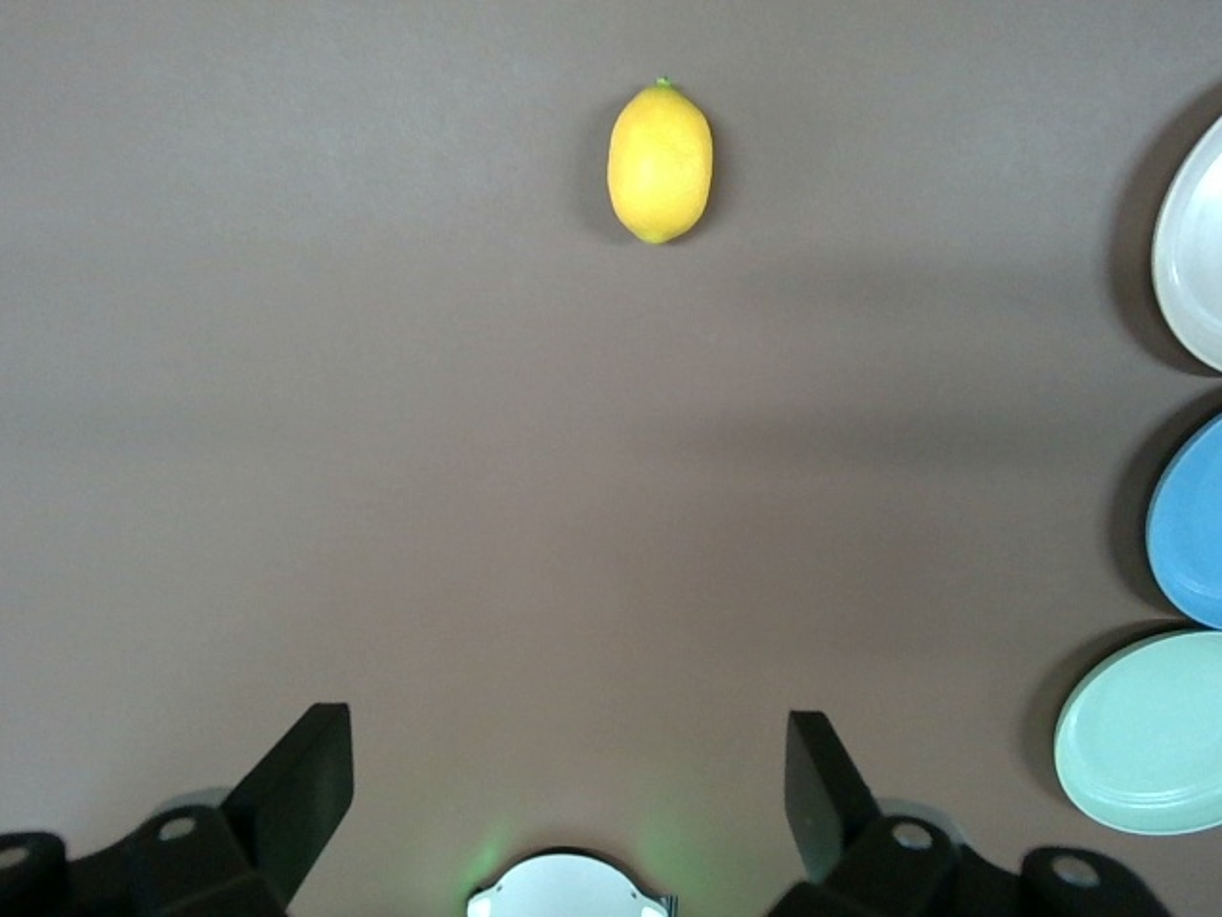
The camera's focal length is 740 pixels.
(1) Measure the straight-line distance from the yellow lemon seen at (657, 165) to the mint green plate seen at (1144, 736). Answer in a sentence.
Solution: I'd say 59.9 cm.
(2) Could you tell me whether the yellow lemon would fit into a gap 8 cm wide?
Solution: yes
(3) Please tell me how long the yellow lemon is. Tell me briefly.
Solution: around 9.4 cm
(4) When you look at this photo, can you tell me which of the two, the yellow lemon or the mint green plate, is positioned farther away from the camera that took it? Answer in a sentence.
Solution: My answer is the mint green plate.
